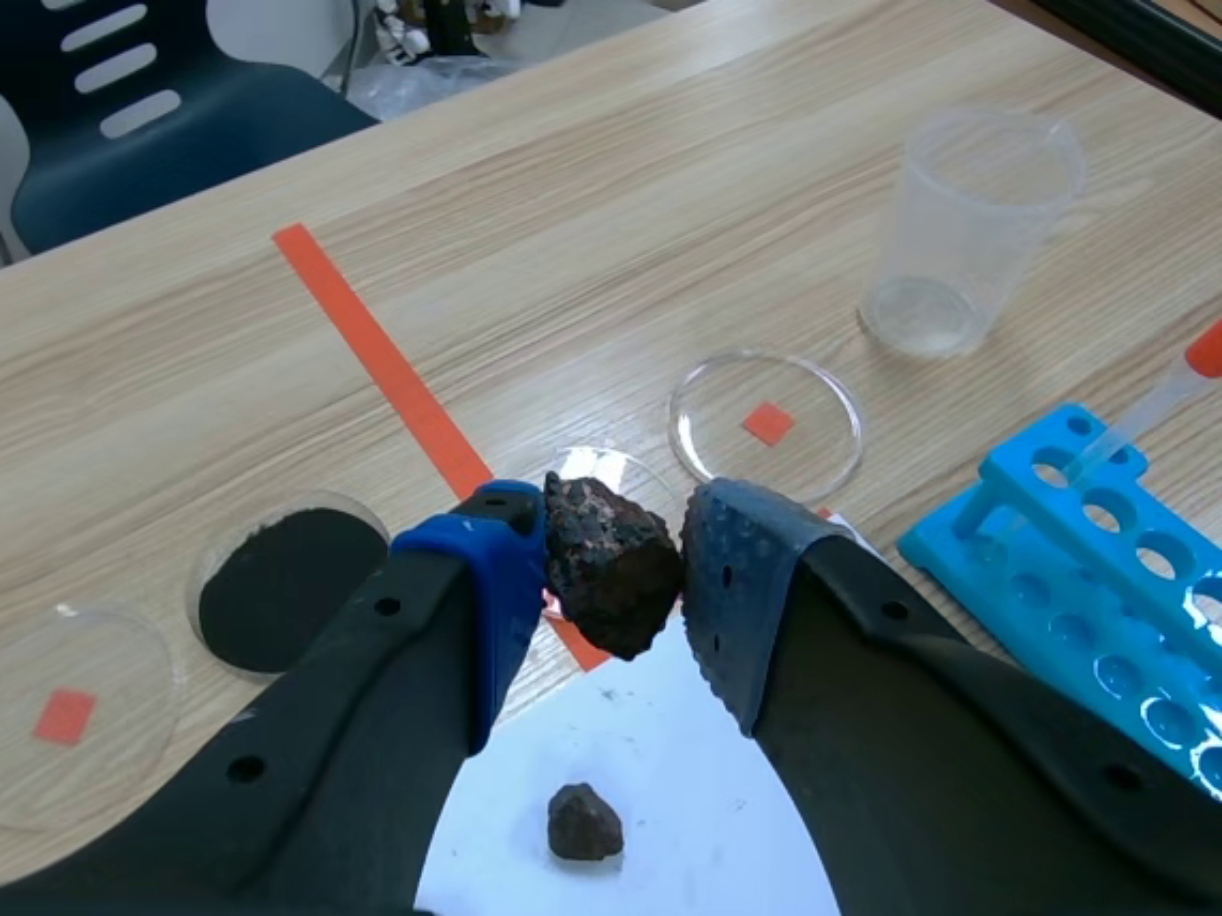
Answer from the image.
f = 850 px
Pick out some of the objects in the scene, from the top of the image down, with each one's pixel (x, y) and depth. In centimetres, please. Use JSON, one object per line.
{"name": "clear plastic cup", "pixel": [981, 191], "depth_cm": 40.5}
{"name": "plastic pipette", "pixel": [1169, 390], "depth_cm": 25.3}
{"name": "clear petri dish", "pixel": [786, 424], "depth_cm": 40.5}
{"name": "blue test tube rack", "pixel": [1094, 585], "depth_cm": 33.2}
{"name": "black powder", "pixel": [270, 598], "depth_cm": 35.8}

